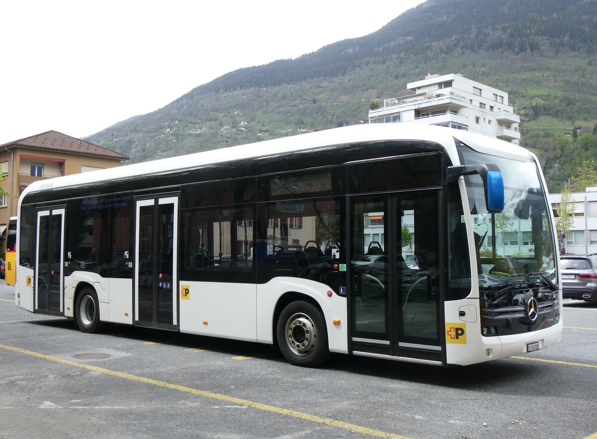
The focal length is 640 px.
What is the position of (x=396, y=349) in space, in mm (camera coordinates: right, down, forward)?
(1165, 1545, 7527)

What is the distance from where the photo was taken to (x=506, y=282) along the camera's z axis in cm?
730

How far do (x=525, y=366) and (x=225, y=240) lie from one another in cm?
467

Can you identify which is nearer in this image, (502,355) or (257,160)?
(502,355)

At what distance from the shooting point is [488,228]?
7.27 m

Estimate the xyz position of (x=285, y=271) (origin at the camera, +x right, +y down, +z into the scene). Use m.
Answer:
(-0.18, 0.72, 8.84)

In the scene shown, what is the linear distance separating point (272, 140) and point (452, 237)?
11.1 feet

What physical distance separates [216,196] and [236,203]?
0.53 metres

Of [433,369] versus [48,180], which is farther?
[48,180]

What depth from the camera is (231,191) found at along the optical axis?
9.76 meters

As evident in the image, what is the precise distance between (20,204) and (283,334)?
8.64 m

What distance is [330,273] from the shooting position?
326 inches

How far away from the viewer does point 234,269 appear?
31.5ft

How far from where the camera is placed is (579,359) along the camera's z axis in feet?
29.9

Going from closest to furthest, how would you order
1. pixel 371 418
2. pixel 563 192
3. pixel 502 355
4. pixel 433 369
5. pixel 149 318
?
pixel 371 418 < pixel 502 355 < pixel 433 369 < pixel 149 318 < pixel 563 192

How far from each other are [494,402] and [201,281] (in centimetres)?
508

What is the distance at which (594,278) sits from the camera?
18.4 metres

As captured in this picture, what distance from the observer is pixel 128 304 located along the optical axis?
11508 millimetres

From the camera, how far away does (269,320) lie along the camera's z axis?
29.7 feet

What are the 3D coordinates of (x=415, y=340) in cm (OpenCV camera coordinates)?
(136, 140, 738)

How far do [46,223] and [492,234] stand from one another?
10.0 meters

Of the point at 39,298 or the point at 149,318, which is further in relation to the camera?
the point at 39,298

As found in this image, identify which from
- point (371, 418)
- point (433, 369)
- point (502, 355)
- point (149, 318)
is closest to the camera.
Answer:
point (371, 418)
